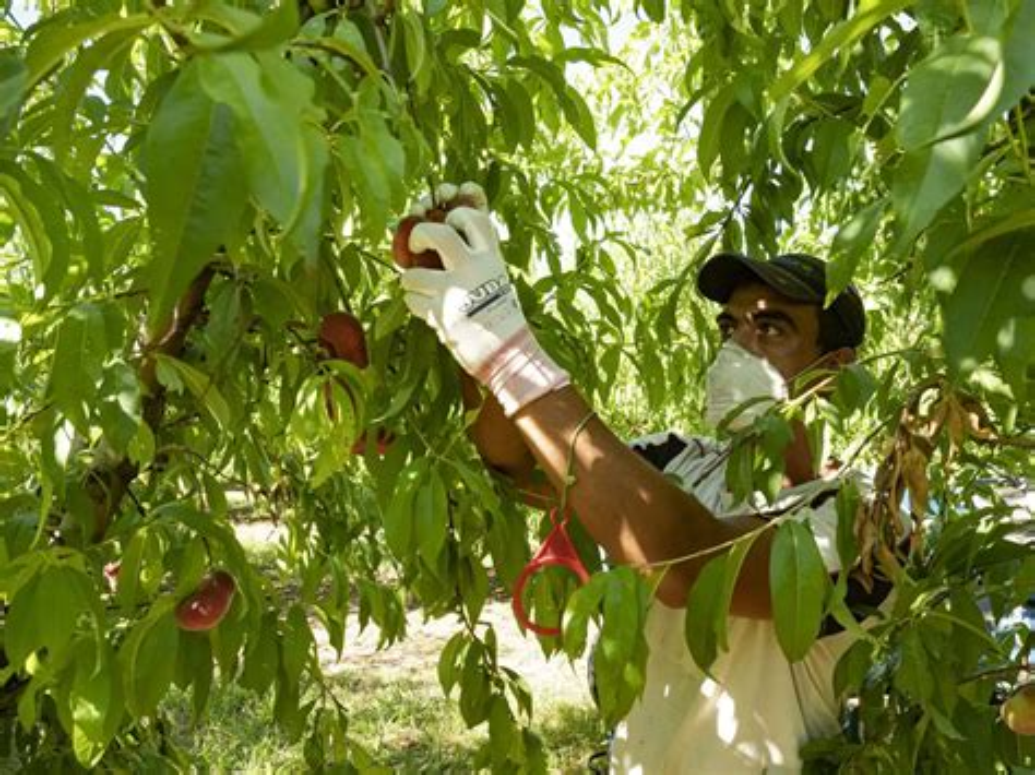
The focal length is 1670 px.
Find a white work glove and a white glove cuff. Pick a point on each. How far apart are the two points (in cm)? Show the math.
White work glove: at (479, 308), depth ≈ 163.3 cm
White glove cuff: at (520, 374), depth ≈ 164.4 cm
Gap across the image ≈ 7.6 cm
Depth gap = 164.4 - 163.3 = 1.1 cm
Straight-line distance = sqrt(gap across the image^2 + depth gap^2) = sqrt(7.6^2 + 1.1^2) = 7.7 cm
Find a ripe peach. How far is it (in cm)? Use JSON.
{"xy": [206, 603], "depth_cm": 151.3}
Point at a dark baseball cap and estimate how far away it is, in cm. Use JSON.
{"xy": [791, 287], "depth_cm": 206.6}
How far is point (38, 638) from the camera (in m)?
1.354
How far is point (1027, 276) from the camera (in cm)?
114.3
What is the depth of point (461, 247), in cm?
164.6
